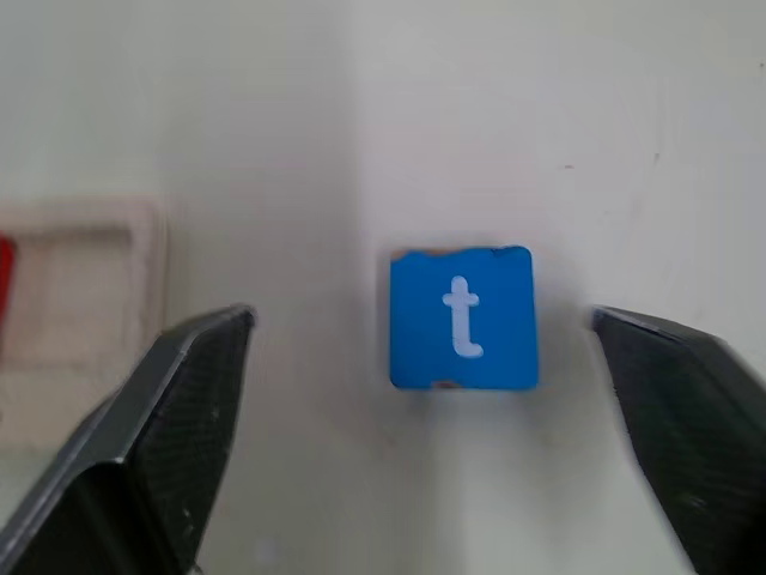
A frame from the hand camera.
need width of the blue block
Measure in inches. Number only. 1.2
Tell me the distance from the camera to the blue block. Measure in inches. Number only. 3.9
